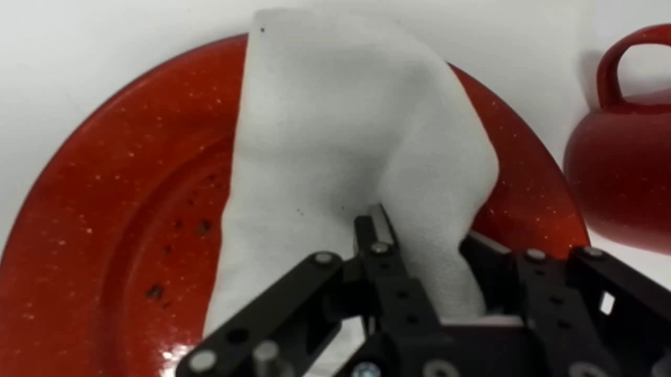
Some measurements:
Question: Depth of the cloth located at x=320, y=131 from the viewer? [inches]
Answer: 6.3 inches

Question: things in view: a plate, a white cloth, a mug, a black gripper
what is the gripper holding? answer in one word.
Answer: cloth

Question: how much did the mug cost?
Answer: i can't tell what the mug cost from a photo.

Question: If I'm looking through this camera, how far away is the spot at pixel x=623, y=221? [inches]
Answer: 7.0 inches

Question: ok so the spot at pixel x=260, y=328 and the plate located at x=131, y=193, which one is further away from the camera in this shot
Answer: the plate located at x=131, y=193

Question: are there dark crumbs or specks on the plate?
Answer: yes, there are some dark bits on the left part of the plate.

